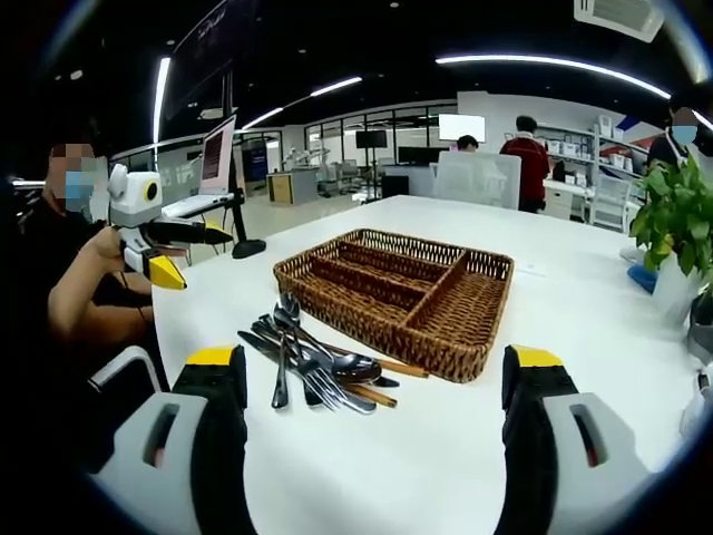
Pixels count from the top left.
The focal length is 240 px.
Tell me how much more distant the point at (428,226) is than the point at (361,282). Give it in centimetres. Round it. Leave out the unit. 34
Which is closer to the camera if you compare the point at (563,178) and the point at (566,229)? point at (566,229)
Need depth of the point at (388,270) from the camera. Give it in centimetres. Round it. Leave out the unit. 44
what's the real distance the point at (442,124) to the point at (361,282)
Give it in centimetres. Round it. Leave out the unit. 290
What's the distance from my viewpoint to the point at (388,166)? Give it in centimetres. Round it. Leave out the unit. 450
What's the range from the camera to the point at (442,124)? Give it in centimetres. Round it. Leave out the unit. 256
